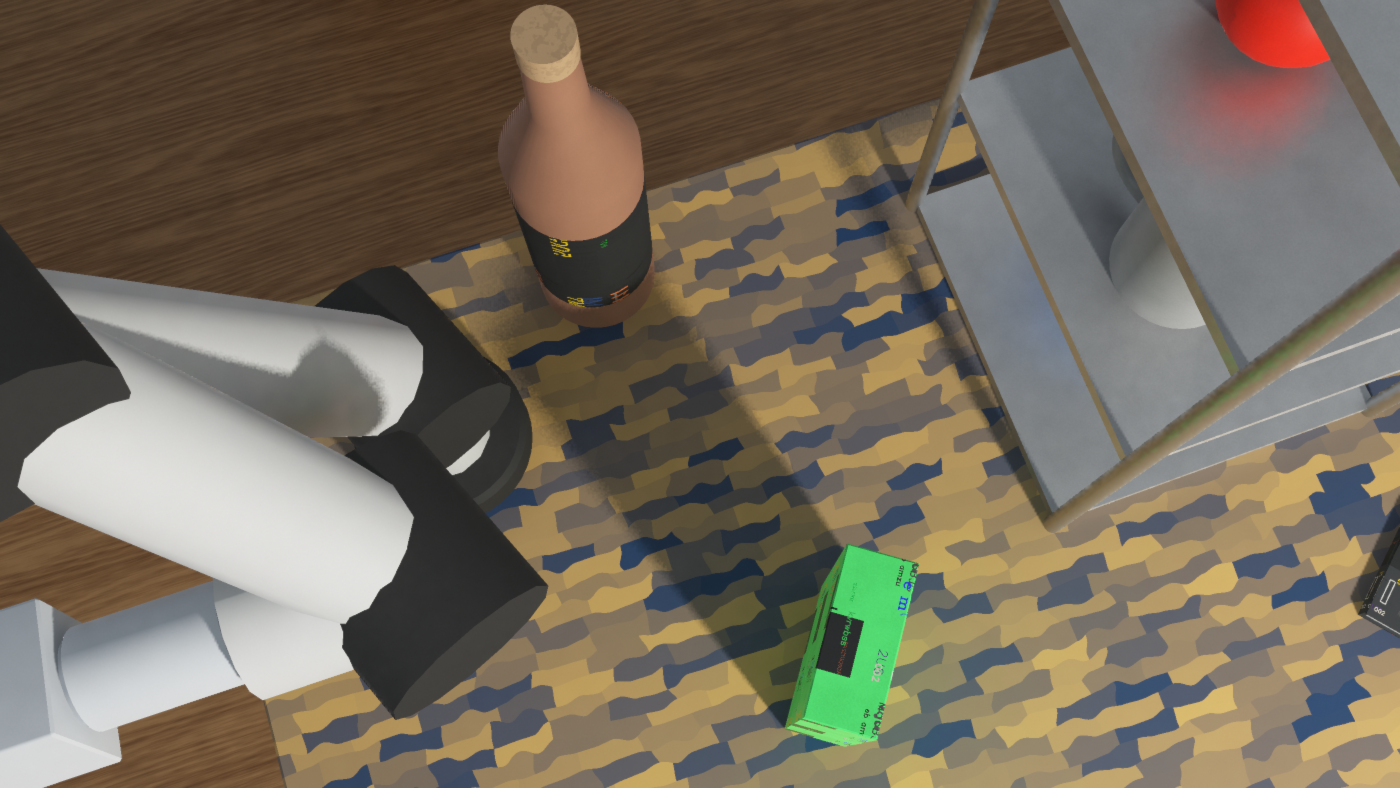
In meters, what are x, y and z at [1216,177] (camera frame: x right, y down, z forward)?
(0.216, -0.091, 0.566)

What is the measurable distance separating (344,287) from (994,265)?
0.42m

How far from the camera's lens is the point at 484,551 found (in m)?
0.55

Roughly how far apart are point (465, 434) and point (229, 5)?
1.25m

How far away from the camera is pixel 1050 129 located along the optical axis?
2.435 feet

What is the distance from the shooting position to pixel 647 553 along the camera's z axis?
2.772 ft

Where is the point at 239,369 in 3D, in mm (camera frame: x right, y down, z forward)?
(-183, -10, 538)

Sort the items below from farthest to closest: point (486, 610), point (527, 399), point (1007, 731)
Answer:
1. point (527, 399)
2. point (1007, 731)
3. point (486, 610)

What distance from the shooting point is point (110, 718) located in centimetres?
54.5

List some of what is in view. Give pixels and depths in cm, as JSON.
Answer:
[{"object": "box", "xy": [852, 647], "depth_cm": 66.6}]

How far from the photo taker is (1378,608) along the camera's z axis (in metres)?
0.82

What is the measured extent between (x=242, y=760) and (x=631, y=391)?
0.88 m

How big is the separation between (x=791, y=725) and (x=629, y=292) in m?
0.28

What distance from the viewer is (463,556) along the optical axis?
1.762ft

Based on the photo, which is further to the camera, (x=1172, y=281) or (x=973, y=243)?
(x=973, y=243)

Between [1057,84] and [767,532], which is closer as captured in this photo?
[1057,84]

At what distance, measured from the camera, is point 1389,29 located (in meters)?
0.41

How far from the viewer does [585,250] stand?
75.5 centimetres
